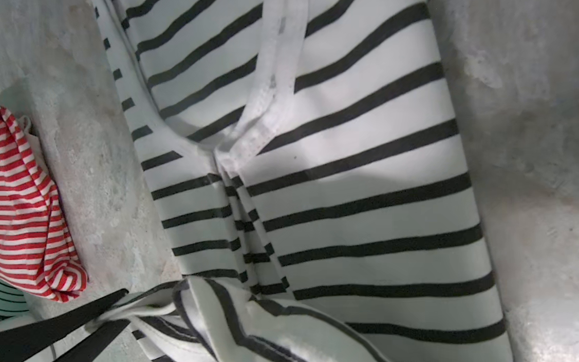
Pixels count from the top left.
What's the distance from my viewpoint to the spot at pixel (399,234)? 13.7 cm.
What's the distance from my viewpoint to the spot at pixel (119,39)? 25.4 cm.
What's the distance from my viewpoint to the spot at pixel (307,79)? 16.0 cm.
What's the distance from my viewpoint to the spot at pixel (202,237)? 23.0 cm.
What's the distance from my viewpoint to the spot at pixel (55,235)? 37.7 cm.
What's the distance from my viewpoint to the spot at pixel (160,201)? 25.9 cm.
